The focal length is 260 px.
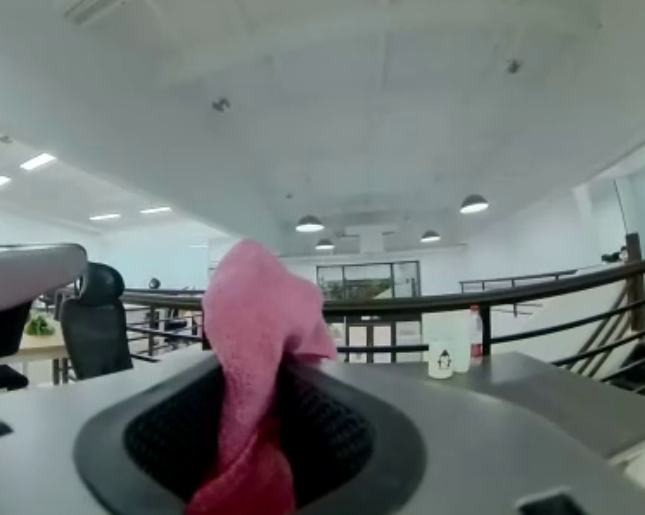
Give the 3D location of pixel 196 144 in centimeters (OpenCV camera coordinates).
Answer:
(-180.6, -166.8, 328.5)

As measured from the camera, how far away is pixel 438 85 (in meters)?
3.119

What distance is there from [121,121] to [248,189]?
3146 millimetres

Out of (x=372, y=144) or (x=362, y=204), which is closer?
(x=372, y=144)

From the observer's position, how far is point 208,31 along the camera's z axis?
189.4 centimetres

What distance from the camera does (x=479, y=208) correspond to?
446.8 centimetres

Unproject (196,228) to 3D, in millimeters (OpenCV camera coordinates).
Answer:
(-3349, -728, 6388)

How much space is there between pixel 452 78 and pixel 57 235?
9.547 m

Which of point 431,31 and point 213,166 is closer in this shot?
point 431,31

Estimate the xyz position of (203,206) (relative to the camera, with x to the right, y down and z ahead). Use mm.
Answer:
(-1855, -791, 3743)

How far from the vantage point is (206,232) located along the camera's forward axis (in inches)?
251.08

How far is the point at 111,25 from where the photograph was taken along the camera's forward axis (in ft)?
4.580

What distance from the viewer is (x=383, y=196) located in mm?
6397

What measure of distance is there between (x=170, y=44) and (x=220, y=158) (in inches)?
84.12

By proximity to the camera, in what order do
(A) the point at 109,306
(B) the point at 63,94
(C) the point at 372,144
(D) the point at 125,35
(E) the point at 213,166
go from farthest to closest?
(C) the point at 372,144 → (E) the point at 213,166 → (D) the point at 125,35 → (B) the point at 63,94 → (A) the point at 109,306

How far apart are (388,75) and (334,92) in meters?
0.739

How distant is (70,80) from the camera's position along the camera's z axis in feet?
4.314

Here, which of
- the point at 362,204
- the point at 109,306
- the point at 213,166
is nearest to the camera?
the point at 109,306

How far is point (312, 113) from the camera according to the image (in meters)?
3.562

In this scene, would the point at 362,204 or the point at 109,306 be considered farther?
the point at 362,204

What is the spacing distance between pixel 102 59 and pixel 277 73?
2.025 m

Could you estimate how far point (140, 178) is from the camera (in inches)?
95.81

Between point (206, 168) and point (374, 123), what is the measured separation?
2773 mm
